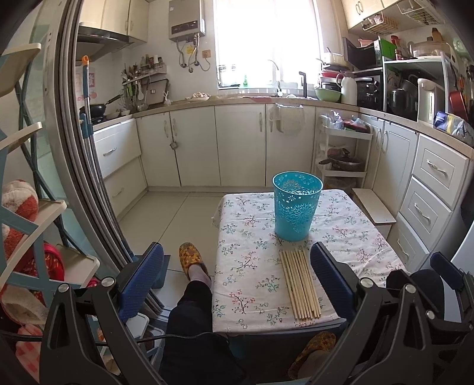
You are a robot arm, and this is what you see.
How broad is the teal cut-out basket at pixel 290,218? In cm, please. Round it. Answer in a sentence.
The real-world width of the teal cut-out basket at pixel 290,218 is close to 11 centimeters.
